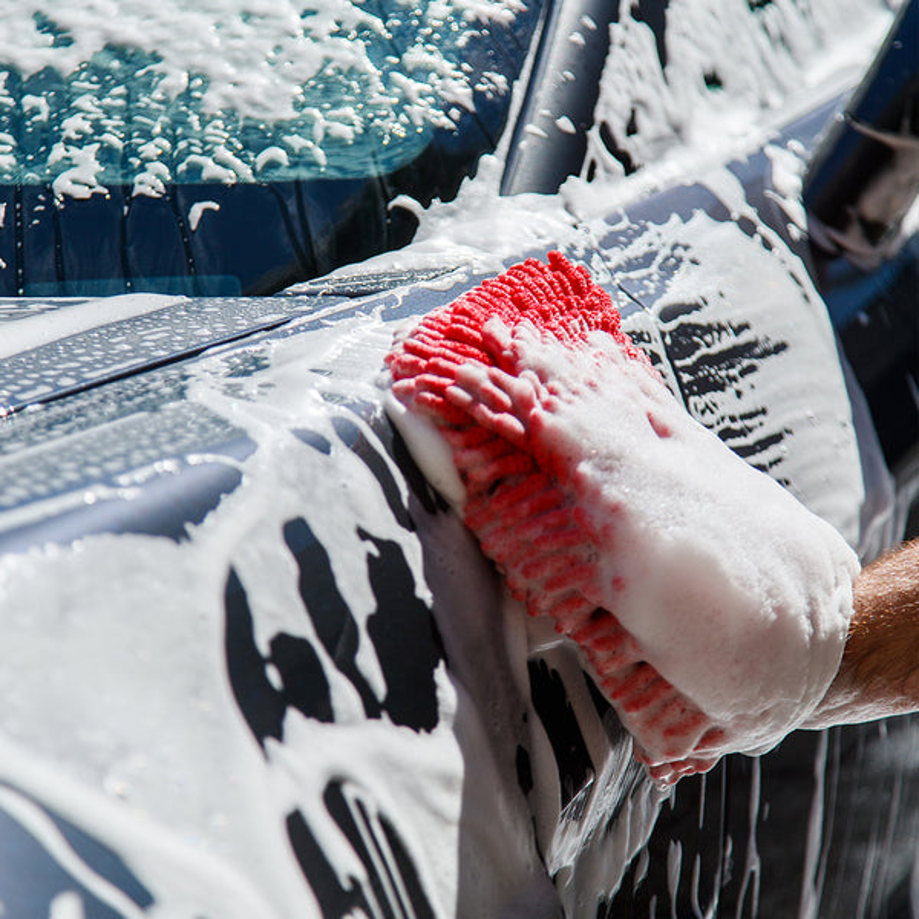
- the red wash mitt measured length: 0.230 m.
